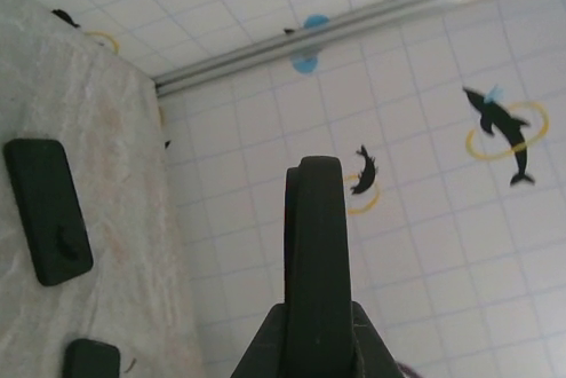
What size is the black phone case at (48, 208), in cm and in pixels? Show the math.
Real size ≈ 14.9 cm
Opposite edges: (30, 138), (68, 280)
Size in pixels = sqrt((68 - 30)^2 + (280 - 138)^2) = 147 px
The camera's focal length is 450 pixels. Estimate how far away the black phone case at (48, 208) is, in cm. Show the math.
Depth = focal length * real size / size in pixels = 450 * 14.9 / 147 = 45.6 cm
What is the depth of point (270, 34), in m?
0.792
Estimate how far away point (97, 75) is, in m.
0.625
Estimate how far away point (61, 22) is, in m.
0.573
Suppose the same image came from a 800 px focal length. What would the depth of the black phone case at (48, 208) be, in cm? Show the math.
Depth = focal length * real size / size in pixels = 800 * 14.9 / 147 = 81.1 cm
